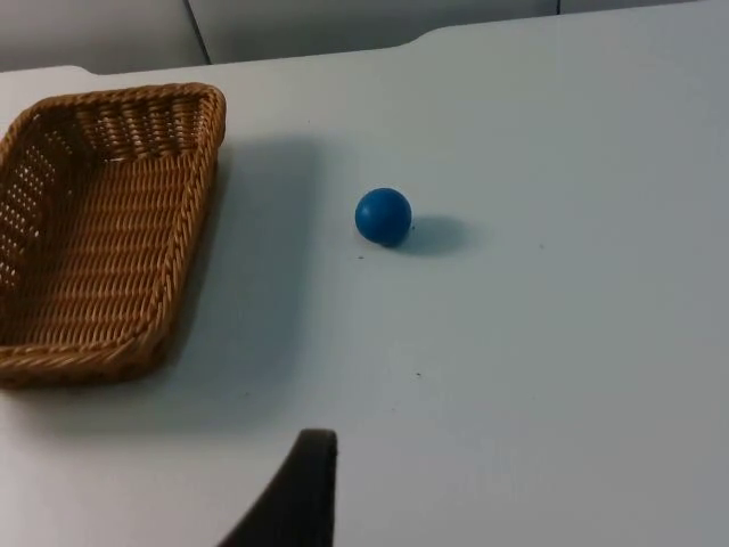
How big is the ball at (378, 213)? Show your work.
True size ~ 4.4 cm
Edges: (358, 203), (410, 229)
Apparent size = sqrt((410 - 358)**2 + (229 - 203)**2) = 58 px
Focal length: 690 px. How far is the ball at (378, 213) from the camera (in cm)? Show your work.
Depth = focal length * true size / apparent size = 690 * 4.4 / 58 = 52.3 cm
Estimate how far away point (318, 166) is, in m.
0.618
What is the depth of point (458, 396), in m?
0.443
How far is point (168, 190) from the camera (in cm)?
61.7
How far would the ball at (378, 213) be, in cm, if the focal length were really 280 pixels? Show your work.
Depth = focal length * true size / apparent size = 280 * 4.4 / 58 = 21.2 cm
